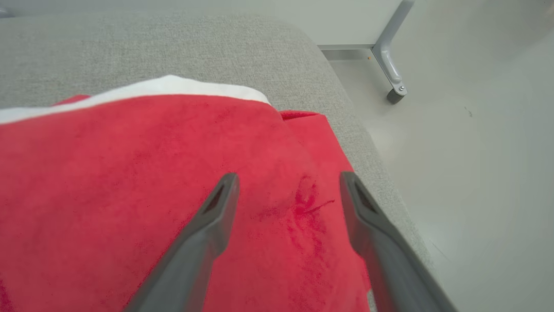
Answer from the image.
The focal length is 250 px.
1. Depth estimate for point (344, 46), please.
Roughly 813 mm.
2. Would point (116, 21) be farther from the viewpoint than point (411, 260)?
Yes.
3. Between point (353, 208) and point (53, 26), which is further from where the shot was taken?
Point (53, 26).
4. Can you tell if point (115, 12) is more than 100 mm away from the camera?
Yes.
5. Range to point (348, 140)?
Roughly 252 mm.
